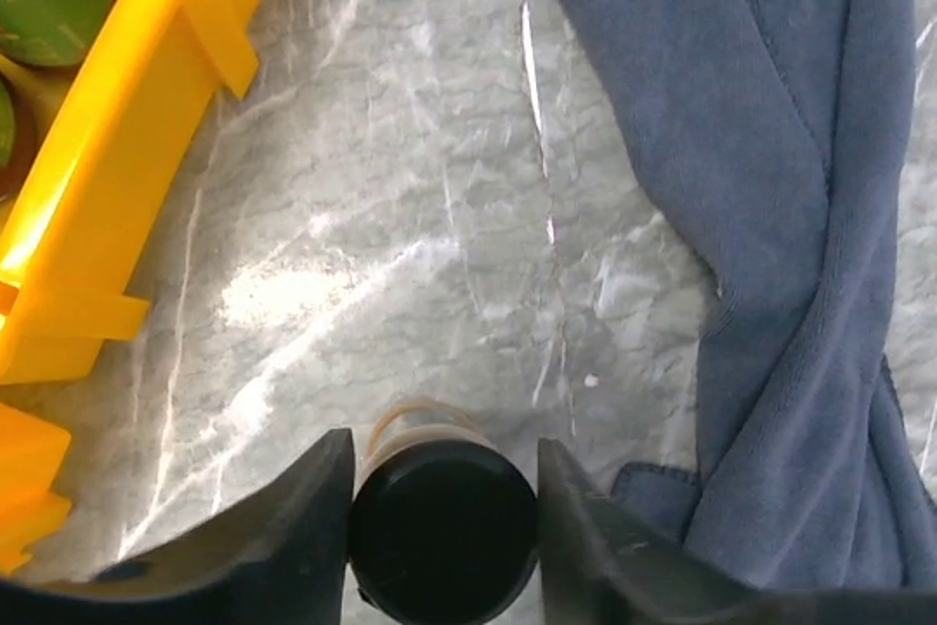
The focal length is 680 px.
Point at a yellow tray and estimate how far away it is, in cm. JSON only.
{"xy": [26, 278], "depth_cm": 15.2}
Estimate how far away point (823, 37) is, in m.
0.24
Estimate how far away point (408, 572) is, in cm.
13.7
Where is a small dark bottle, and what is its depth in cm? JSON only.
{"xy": [443, 518], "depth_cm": 13.7}
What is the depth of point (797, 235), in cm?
23.2
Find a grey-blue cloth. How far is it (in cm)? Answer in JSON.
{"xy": [755, 70], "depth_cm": 23.2}
